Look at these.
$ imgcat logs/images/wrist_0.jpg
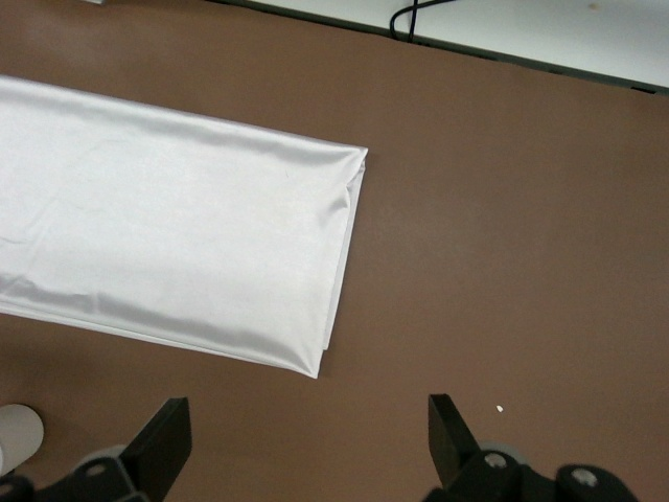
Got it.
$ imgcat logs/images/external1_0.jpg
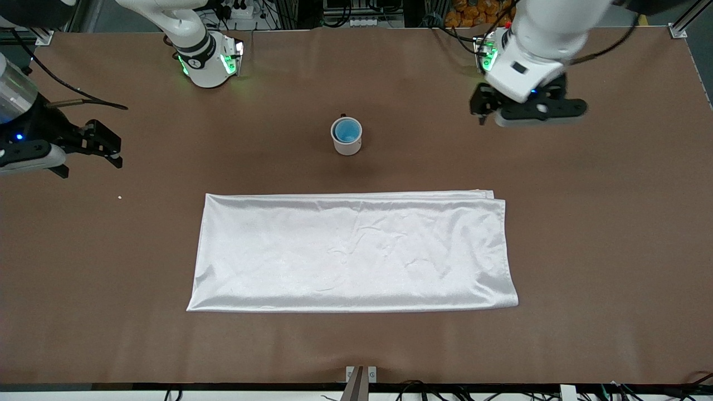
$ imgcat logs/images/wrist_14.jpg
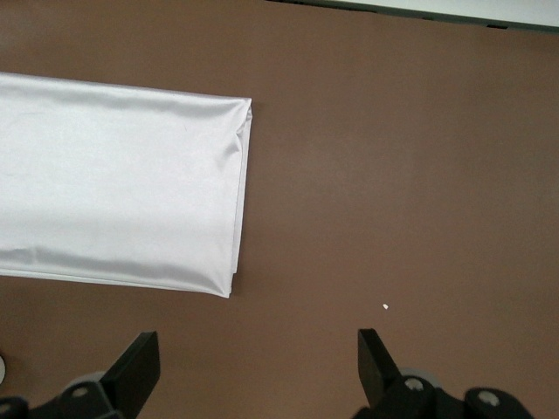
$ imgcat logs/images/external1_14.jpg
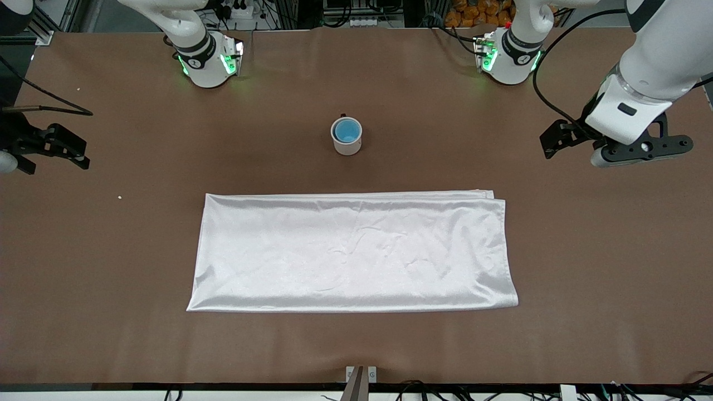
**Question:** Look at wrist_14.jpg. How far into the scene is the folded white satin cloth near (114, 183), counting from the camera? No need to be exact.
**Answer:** around 59 centimetres

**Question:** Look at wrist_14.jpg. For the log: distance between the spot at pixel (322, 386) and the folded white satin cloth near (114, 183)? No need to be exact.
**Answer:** around 53 centimetres

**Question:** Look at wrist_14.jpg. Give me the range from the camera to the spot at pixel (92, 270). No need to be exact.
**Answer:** around 60 centimetres

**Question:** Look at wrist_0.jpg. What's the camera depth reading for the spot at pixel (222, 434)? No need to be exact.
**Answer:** around 62 centimetres

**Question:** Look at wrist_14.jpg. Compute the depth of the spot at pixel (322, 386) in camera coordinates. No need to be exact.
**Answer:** around 62 centimetres

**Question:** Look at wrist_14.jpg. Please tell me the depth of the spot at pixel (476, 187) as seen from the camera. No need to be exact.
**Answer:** around 62 centimetres

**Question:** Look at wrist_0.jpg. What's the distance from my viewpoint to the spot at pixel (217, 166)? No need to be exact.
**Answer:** around 61 centimetres

